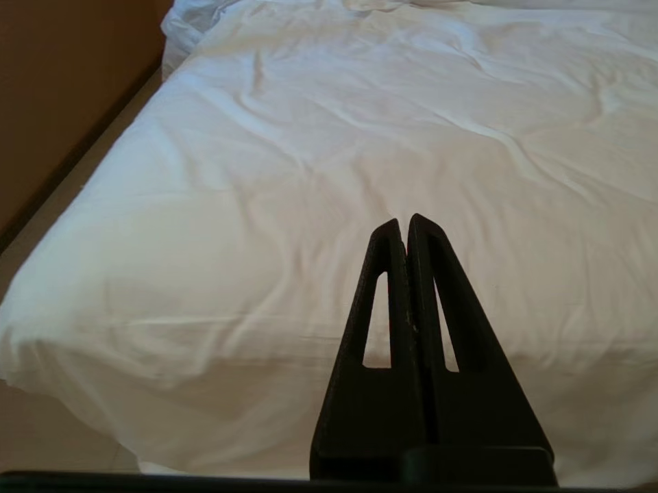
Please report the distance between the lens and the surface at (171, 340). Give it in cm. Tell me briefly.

Estimated at 40.9 centimetres.

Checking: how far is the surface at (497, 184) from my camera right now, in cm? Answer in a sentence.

That's 46.0 centimetres.

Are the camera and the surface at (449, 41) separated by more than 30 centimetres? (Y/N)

Y

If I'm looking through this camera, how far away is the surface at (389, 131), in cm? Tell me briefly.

Around 55.7 centimetres.

